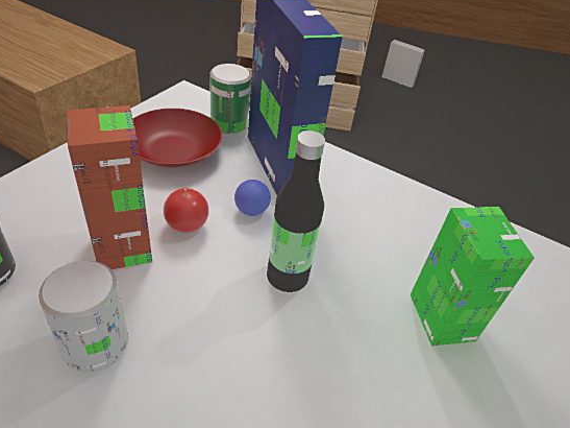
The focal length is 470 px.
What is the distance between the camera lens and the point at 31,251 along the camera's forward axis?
0.647 metres

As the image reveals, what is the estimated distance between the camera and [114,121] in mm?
535

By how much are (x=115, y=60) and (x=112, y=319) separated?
1397mm

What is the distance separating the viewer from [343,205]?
0.786 m

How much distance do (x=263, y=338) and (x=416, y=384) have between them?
19.3 centimetres

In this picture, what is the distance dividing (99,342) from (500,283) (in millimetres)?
443

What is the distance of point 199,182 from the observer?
0.789 m

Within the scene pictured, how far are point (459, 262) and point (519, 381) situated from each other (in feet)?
0.606

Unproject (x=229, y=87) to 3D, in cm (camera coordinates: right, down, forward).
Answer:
(-9.8, -22.4, 83.0)

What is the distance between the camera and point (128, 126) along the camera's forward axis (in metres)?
0.531

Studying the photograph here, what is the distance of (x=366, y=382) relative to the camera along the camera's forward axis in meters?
0.557

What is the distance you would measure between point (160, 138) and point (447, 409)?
63.7 centimetres

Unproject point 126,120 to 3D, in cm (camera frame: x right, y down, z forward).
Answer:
(-18.1, -10.7, 53.9)

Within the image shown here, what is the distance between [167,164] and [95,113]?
0.728 ft

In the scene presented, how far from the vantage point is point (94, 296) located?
475mm

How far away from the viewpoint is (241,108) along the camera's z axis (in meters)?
0.868

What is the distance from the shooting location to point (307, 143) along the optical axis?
0.499 m

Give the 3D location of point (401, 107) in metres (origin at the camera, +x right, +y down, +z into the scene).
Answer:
(0.576, -0.528, 2.303)
